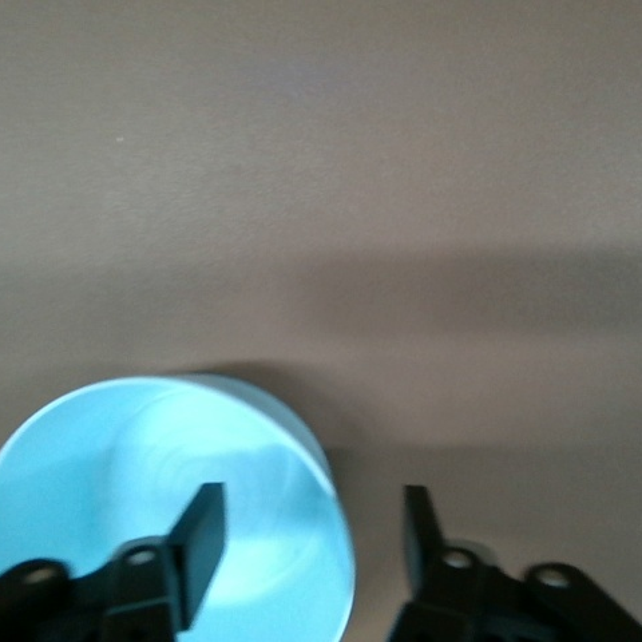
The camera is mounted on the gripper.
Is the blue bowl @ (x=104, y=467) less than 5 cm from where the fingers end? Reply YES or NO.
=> NO
